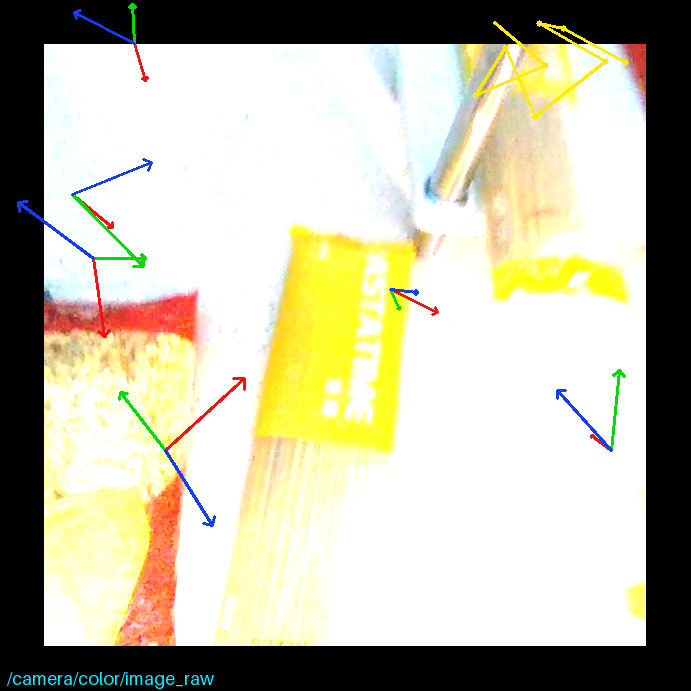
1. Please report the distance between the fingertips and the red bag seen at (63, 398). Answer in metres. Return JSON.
{"result_m": 0.225}
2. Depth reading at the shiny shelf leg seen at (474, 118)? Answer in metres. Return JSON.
{"result_m": 0.261}
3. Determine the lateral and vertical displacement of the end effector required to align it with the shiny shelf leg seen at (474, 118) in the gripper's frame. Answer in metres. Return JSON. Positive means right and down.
{"right_m": 0.039, "down_m": -0.053}
